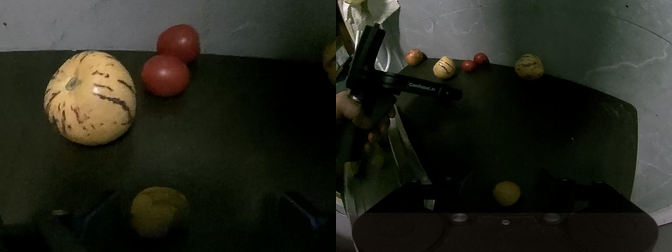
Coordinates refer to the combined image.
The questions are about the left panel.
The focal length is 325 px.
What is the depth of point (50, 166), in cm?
18.1
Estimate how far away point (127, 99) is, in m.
0.170
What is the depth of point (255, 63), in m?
0.257
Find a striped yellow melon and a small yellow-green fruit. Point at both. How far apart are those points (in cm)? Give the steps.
Striped yellow melon: at (90, 98), depth ≈ 15.9 cm
Small yellow-green fruit: at (157, 210), depth ≈ 14.5 cm
Difference in the image plane ≈ 6.4 cm
Depth difference = 15.9 − 14.5 = 1.4 cm
Total distance = √(difference in the image plane² + depth difference²) = √(6.4² + 1.4²) = 6.6 cm
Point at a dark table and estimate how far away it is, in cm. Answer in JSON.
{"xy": [240, 147], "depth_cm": 20.3}
